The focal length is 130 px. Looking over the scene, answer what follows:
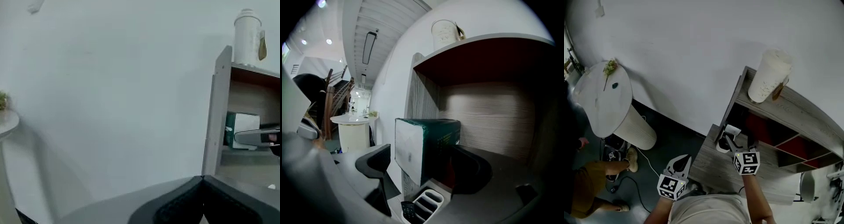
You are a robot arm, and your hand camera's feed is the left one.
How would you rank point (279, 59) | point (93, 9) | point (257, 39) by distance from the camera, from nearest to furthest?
point (257, 39), point (279, 59), point (93, 9)

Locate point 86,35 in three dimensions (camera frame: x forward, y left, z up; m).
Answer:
(0.526, 0.229, 0.293)

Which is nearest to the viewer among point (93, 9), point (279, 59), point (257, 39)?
point (257, 39)

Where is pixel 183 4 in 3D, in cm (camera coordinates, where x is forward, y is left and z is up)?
(41.8, -12.7, 41.3)

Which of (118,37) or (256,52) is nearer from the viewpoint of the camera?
(256,52)

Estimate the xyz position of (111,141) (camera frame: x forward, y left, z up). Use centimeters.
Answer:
(49.3, 10.1, -10.0)

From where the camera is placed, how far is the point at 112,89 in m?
0.49

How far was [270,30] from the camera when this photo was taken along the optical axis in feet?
1.01

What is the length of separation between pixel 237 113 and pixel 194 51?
27.4 centimetres

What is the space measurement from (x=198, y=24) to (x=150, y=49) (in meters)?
0.20

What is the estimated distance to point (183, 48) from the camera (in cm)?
41.7

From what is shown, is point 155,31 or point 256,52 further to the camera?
point 155,31

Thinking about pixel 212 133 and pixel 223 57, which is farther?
pixel 212 133

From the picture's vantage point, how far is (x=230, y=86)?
371mm

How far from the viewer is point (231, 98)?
1.214 feet

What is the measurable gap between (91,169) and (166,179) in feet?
0.94

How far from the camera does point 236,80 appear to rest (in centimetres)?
35.4

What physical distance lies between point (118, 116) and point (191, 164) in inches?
11.79

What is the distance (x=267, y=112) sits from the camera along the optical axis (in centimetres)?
32.6

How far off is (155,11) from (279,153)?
59.4 cm

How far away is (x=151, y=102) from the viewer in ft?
1.48

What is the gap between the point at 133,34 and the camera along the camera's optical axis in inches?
18.56

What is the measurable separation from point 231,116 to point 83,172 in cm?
56.2
